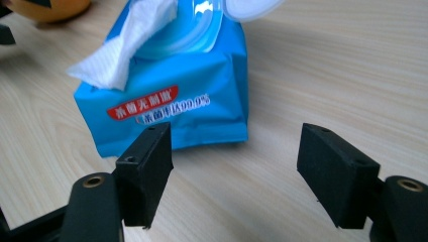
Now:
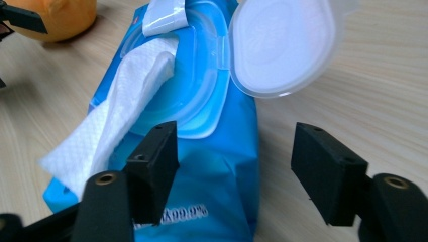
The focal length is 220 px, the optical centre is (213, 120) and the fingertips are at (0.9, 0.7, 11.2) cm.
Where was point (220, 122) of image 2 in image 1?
[218, 41]
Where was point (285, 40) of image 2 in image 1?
out of view
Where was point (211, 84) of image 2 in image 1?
[208, 19]
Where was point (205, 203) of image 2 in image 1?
[208, 93]
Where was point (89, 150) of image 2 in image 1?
[111, 61]
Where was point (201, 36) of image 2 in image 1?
out of view
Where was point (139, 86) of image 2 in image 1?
[150, 19]
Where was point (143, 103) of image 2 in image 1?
[153, 31]
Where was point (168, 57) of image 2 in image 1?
[173, 0]
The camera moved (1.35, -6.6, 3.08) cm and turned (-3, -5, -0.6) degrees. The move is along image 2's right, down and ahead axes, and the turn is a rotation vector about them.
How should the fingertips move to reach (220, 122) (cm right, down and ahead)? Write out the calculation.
Same point in image 1: (218, 41)
Lens distortion: small
With the camera's turn undone = (218, 41) rotated by (3, 5, 0.6) degrees = (239, 27)
Parallax in y = 27 - 122 = -95 px
Pixels from centre = 27 - 120 = -93 px
Depth = (focal length * move down - pixels from centre * move ahead) / parallax = (220 * (-6.6) - (-93) * 3.08) / (-95) = (-1452 - (-286.44)) / (-95) = -1165.56 / (-95) = 12.3 cm
Right of the camera = (x - centre x) * depth / focal length = (220 - 213) * 12.3 / 220 = 0.4 cm
Down from the camera = (y - centre y) * depth / focal length = (122 - 120) * 12.3 / 220 = 0.1 cm
From the fingertips = (right, down, depth) - fingertips = (0.4, 0.1, 12.3) - (0.9, 0.7, 11.2) = (-0.5, -0.6, 1.1) cm
Would closing now pinch that exact spot? maybe
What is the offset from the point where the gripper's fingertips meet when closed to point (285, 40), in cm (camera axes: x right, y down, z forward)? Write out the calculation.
Same point in image 1: out of view, so can't triangulate
Depth by eye: about 11.2 cm
Right of the camera = (x - centre x) * depth / focal length = (285 - 213) * 11.2 / 220 = 3.7 cm
Down from the camera = (y - centre y) * depth / focal length = (40 - 120) * 11.2 / 220 = -4.1 cm
From the fingertips = (right, down, depth) - fingertips = (3.7, -4.1, 11.2) - (0.9, 0.7, 11.2) = (2.8, -4.8, 0.0) cm
Would closing now pinch that exact spot? no
